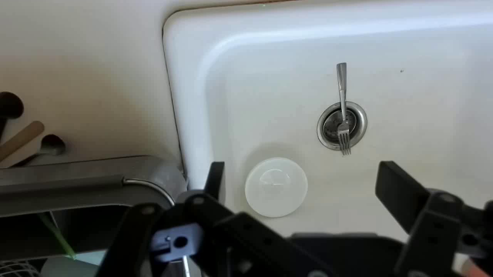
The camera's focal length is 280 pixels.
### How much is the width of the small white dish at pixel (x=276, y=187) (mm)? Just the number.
142

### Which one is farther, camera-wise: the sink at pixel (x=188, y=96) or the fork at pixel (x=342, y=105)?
fork

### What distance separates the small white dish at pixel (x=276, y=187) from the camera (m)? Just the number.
0.625

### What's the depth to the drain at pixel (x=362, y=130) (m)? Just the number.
0.638

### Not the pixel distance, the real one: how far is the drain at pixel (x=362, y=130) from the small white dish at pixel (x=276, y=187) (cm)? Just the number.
23.2

